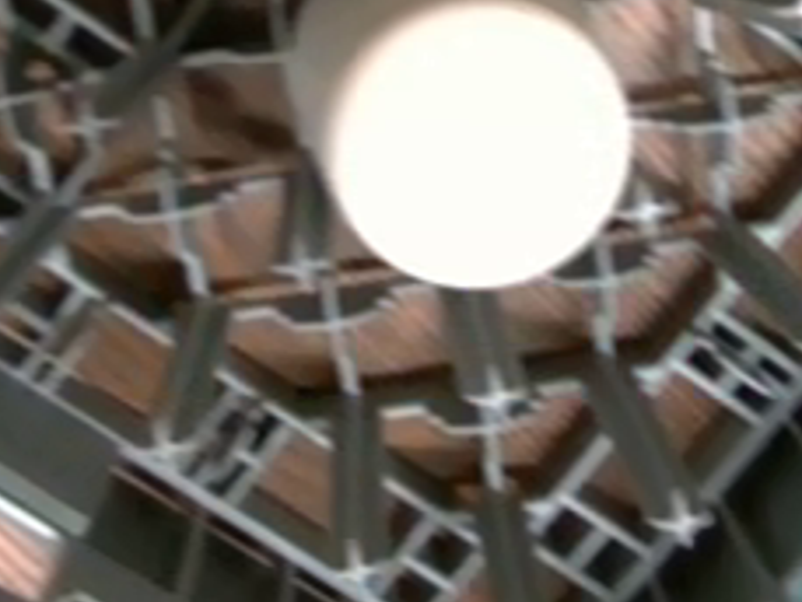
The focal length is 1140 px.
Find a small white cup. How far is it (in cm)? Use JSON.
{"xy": [453, 85], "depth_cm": 20.6}
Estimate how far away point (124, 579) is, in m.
0.292
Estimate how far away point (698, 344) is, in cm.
33.1
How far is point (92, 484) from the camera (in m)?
0.311
